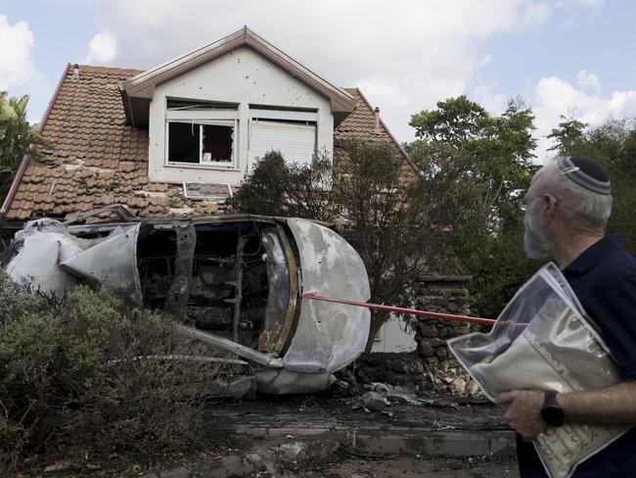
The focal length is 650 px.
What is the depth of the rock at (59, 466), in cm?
434.0
